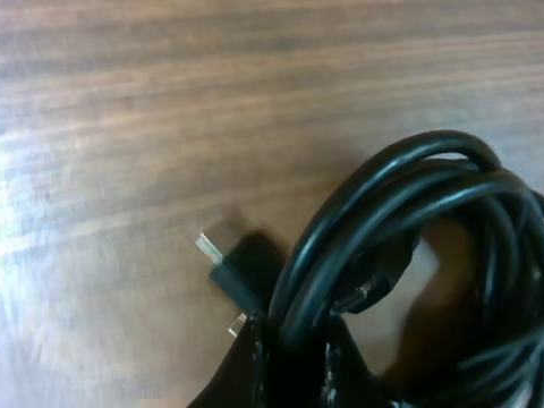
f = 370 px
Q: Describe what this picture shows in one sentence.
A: A bundled-up black cable with metal-tipped connectors lies on a brown, wood-grained surface.
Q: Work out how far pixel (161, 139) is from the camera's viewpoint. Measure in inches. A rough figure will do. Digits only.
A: 5
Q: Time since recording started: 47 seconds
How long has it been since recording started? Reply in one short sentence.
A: It has been 47 seconds since recording started.
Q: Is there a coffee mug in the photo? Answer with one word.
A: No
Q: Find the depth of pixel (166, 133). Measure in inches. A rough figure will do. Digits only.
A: 5
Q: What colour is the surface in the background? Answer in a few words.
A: Brown with streaky grain
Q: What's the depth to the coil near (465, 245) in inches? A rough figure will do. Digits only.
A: 5
